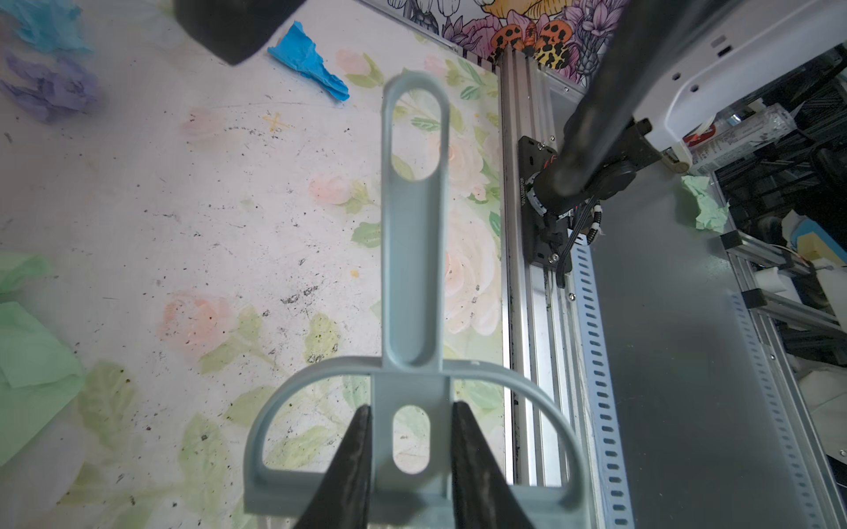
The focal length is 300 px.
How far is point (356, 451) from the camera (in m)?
0.076
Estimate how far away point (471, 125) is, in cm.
42.7
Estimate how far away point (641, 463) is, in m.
0.330
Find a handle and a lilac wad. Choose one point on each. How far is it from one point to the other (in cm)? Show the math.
Handle: pixel (413, 201), depth: about 8.5 cm
Lilac wad: pixel (66, 91), depth: about 22.6 cm
Gap across the image: about 28.3 cm
Depth gap = 22.6 - 8.5 = 14.1 cm
Distance = sqrt(gap across the image^2 + depth gap^2) = sqrt(28.3^2 + 14.1^2) = 31.6 cm
